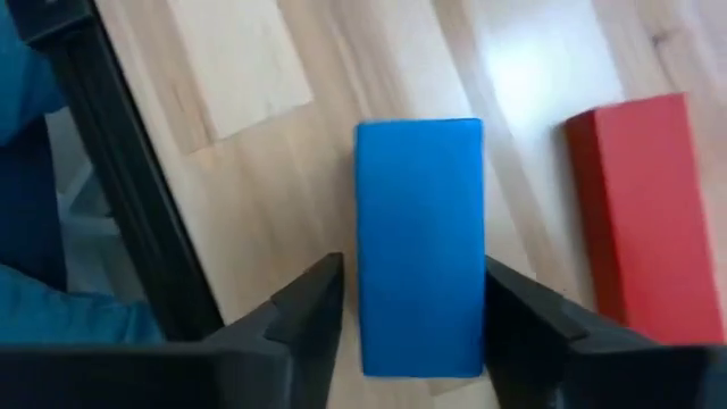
Q1. If this photo were cut into a left photo and a right photo, which one, right or left, would the red block at (629, 138) mostly fit into?
A1. Right

Q2. From the camera's viewpoint, on which side of the red block at (629, 138) is the blue block at (420, 183) located: right or left?
A2. Left

